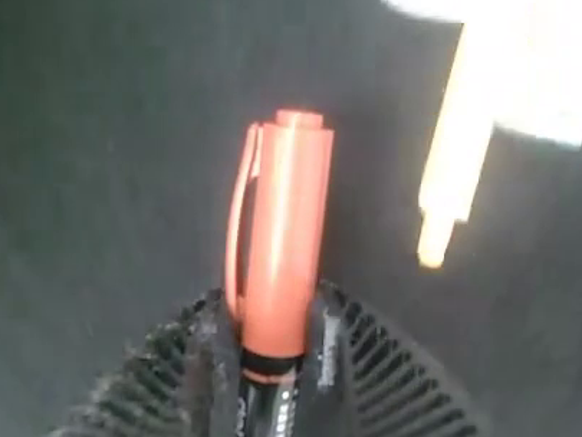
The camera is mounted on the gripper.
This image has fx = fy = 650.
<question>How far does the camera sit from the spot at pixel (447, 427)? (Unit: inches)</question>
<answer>3.6</answer>
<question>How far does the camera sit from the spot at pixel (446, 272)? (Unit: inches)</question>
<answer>5.8</answer>
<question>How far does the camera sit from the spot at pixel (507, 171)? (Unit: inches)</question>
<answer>5.6</answer>
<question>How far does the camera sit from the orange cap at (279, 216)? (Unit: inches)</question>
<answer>4.6</answer>
